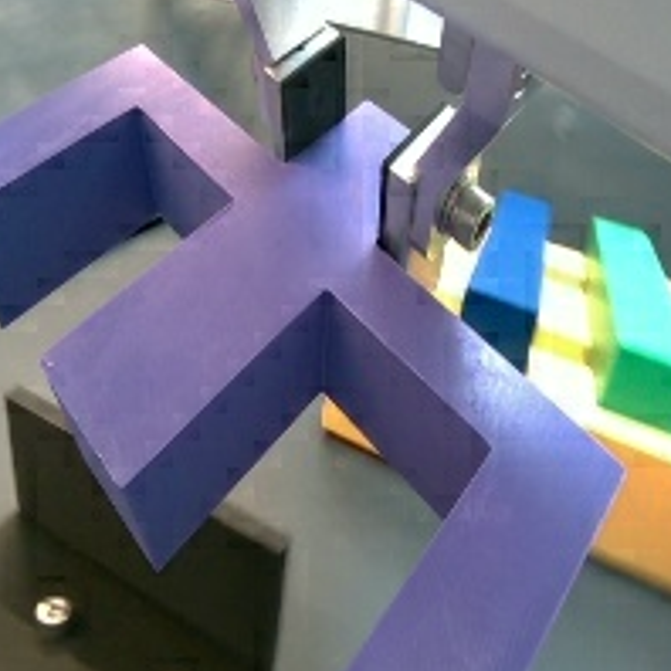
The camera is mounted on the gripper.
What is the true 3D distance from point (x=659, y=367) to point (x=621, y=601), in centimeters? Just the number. 8.3
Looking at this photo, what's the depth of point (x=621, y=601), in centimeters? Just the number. 24.3
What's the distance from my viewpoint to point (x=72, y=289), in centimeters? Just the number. 37.6
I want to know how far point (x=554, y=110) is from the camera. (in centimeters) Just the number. 49.6
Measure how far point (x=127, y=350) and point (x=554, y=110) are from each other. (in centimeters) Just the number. 48.5
